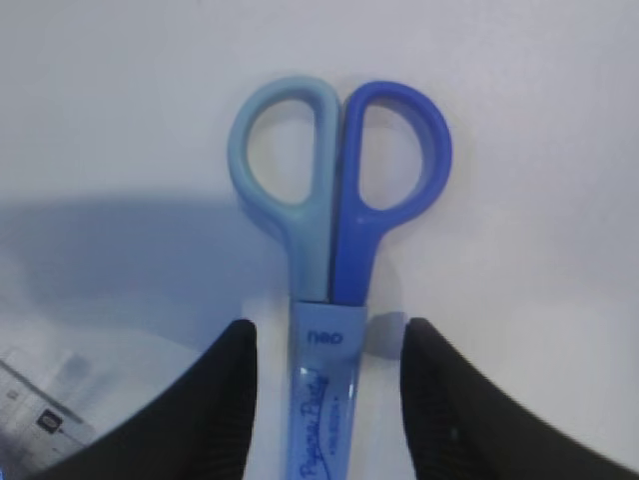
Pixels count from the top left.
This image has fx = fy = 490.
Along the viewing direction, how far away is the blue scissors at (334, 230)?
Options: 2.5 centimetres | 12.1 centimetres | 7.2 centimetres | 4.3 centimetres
12.1 centimetres
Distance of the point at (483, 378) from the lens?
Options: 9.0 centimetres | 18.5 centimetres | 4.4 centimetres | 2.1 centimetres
9.0 centimetres
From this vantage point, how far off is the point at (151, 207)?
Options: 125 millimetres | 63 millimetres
125 millimetres
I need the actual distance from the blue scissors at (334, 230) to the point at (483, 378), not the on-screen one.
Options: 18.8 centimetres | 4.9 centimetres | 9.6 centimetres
4.9 centimetres
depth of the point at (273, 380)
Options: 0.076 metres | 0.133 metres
0.133 metres
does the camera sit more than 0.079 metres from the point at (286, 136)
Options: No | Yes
Yes
